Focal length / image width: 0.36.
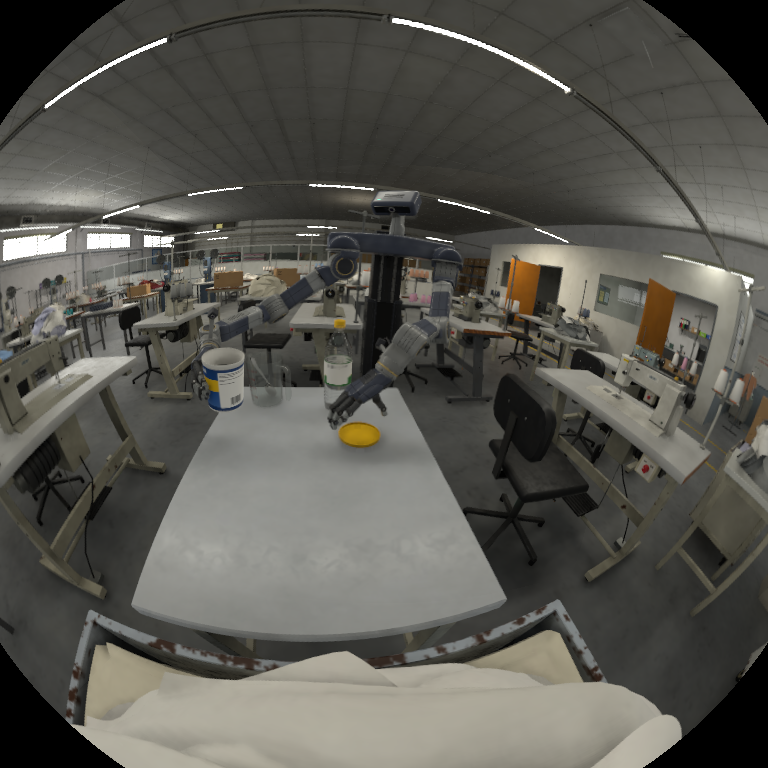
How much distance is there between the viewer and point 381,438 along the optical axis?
72.5 centimetres

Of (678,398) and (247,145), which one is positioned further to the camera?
(247,145)

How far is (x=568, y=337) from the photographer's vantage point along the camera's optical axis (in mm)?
2844

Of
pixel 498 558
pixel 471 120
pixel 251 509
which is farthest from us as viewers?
pixel 471 120

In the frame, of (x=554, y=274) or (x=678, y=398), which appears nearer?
(x=678, y=398)

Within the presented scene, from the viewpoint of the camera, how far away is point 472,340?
106.40 inches

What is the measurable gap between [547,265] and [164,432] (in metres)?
9.077

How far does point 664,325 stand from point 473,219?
1314.4 cm

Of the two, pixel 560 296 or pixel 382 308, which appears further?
pixel 560 296

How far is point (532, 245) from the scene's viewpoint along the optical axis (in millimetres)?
7226

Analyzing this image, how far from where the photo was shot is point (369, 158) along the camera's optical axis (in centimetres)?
663.1

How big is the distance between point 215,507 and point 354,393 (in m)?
0.391

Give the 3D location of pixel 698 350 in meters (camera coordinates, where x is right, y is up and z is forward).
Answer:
(8.952, 0.954, 4.219)

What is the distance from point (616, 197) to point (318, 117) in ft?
26.912

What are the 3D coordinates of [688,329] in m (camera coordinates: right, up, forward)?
(9.226, 1.651, 4.680)

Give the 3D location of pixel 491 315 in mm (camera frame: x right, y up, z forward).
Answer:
(1587, 1011, 3831)

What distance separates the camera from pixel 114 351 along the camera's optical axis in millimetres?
3148

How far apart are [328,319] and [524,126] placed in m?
5.844

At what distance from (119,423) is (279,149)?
846.2 cm

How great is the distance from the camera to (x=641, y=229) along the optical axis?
5743mm

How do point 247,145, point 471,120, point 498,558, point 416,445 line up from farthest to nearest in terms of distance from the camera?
point 247,145 → point 471,120 → point 498,558 → point 416,445

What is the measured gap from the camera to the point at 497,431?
7.356ft

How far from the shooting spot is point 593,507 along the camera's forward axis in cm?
121.2
